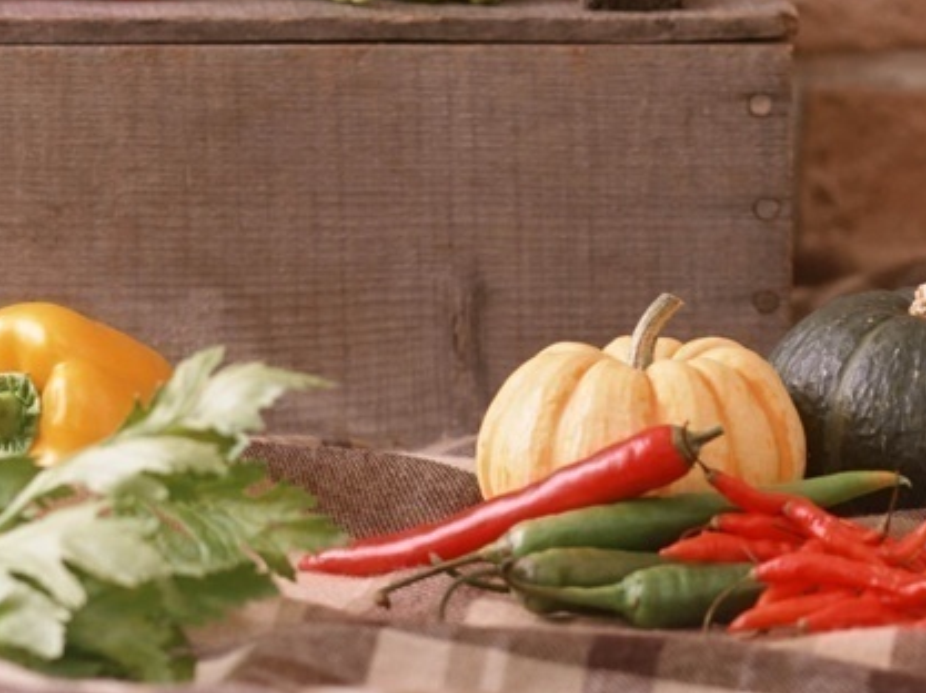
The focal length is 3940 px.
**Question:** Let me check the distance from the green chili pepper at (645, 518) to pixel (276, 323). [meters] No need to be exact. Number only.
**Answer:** 0.2

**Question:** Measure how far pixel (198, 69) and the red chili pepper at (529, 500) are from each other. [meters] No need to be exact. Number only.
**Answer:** 0.2

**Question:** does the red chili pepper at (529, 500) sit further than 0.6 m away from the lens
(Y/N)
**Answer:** Y

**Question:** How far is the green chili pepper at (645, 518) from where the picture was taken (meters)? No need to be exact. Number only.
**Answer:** 1.2

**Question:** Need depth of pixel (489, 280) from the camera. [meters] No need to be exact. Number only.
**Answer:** 1.4

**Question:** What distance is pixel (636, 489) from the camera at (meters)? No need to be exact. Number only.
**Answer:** 1.2

